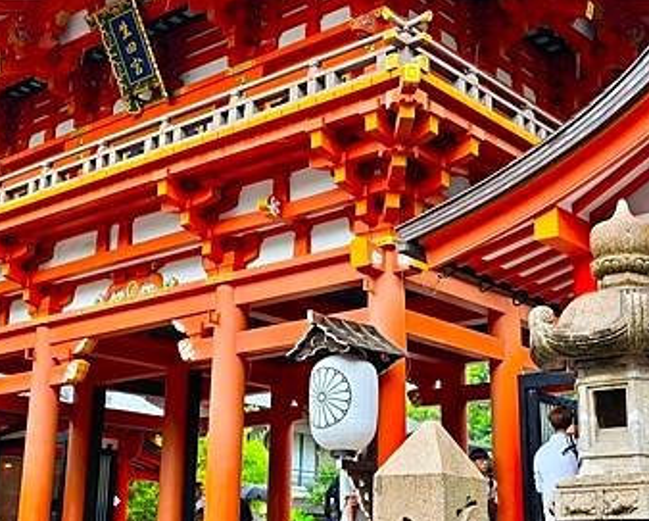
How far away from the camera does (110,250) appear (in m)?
13.0

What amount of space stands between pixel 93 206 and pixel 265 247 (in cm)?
239

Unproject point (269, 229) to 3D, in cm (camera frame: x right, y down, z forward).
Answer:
(-61, -35, 1139)

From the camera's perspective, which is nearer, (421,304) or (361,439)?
(361,439)

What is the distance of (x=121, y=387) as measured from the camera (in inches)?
673

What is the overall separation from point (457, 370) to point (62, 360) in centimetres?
521

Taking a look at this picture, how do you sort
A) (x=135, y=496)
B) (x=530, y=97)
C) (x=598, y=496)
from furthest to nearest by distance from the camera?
(x=135, y=496)
(x=530, y=97)
(x=598, y=496)

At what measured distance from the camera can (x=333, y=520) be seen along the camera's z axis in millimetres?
13912

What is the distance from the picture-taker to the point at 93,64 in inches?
582

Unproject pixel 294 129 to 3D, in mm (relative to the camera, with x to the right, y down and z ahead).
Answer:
(-298, -1315, 10200)

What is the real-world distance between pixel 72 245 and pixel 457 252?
727 centimetres

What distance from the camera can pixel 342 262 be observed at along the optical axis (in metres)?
10.6

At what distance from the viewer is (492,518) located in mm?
10654

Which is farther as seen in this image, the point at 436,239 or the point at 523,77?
the point at 523,77

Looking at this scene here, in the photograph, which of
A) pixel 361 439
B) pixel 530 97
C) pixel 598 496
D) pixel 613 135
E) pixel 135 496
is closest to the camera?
pixel 598 496

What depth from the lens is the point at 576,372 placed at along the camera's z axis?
525cm

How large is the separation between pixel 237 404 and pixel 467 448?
164 inches

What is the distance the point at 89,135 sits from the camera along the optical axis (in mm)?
14552

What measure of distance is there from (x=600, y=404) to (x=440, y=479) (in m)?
0.90

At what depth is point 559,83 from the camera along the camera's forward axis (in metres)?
14.0

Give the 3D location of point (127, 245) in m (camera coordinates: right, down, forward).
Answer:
(-2.46, -0.20, 12.83)

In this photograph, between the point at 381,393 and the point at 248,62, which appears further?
the point at 248,62

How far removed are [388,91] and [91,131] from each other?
638 cm
